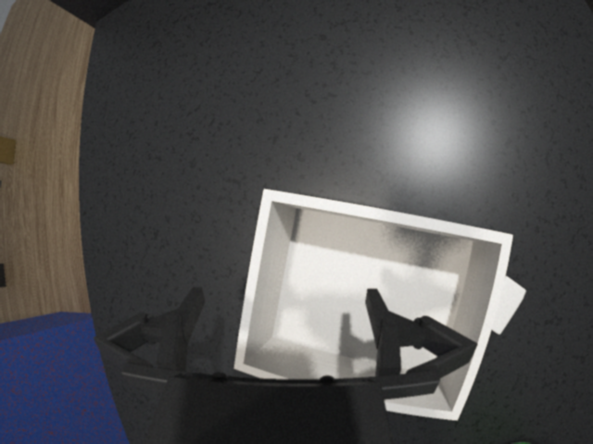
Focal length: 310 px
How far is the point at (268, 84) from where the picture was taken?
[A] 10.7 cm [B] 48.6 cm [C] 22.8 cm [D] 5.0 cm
C

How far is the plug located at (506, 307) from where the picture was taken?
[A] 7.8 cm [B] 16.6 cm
B

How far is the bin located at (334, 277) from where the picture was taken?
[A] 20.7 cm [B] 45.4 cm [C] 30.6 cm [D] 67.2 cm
A

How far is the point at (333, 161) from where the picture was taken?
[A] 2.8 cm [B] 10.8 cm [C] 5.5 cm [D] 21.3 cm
D

